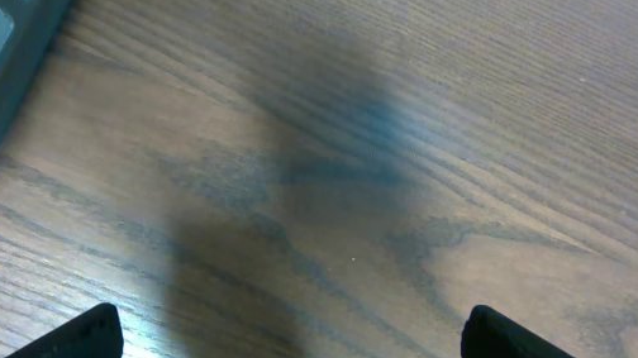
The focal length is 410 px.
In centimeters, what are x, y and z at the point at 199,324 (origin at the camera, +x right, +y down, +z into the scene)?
(-5.3, 6.4, 17.6)

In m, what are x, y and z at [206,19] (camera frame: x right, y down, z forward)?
(-0.057, -0.081, 0.205)

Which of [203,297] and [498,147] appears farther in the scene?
[498,147]

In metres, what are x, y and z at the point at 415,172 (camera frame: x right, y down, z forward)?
(0.049, -0.003, 0.214)

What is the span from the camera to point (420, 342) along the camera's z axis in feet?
0.647

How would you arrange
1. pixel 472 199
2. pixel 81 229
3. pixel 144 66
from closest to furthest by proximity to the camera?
pixel 81 229
pixel 144 66
pixel 472 199

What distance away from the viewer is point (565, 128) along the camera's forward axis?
24.1 centimetres

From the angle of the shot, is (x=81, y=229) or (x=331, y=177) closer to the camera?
(x=81, y=229)

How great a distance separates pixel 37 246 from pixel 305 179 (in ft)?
0.402

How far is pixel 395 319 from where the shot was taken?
0.196m

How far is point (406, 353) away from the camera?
19.5cm

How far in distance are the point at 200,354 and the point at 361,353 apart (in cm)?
7.3

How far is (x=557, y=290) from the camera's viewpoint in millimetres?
219

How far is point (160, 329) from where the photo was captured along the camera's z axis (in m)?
0.172

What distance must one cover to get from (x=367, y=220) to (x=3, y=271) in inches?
6.41

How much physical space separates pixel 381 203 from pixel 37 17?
0.176 m

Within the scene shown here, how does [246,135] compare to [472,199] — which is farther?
[472,199]

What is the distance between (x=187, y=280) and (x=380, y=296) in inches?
3.53

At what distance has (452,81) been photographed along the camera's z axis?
230 millimetres

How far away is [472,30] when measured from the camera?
24.0 centimetres

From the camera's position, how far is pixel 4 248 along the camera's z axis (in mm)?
164

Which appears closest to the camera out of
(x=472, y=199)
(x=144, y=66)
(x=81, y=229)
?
(x=81, y=229)

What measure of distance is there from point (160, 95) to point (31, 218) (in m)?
0.079
